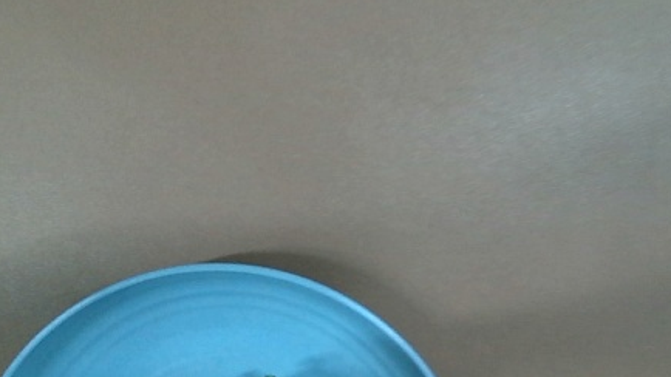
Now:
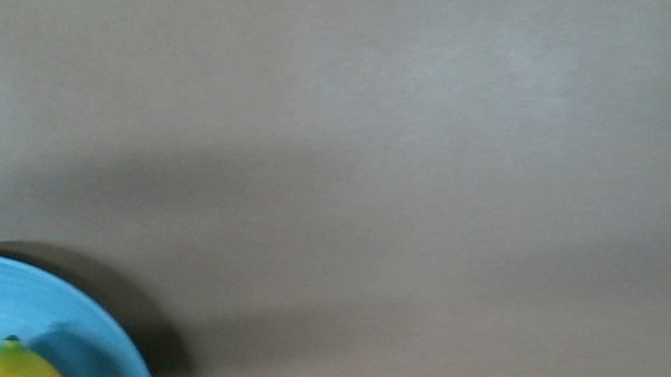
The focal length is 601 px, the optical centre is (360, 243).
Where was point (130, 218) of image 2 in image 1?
[401, 209]
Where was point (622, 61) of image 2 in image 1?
out of view
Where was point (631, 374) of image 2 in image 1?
out of view
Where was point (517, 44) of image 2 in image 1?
out of view
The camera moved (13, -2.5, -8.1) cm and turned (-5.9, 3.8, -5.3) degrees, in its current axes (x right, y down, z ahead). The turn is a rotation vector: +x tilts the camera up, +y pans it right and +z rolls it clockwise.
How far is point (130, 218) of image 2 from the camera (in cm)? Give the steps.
Match in image 1: (401, 209)
Lens distortion: small
Corrected for the turn = (401, 209) rotated by (5.9, -3.8, 5.3) degrees = (367, 149)
Shift in x = 367 - 130 = 237 px
Pixels from centre = 367 - 360 = 7 px
Depth = (focal length * move right - pixels from centre * move ahead) / shift = (601 * 13 - 7 * (-8.1)) / 237 = (7813 - (-56.7)) / 237 = 7869.7 / 237 = 33.2 cm
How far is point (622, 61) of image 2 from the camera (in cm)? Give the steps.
Match in image 1: out of view, so can't triangulate
Estimated depth ≈ 33.3 cm
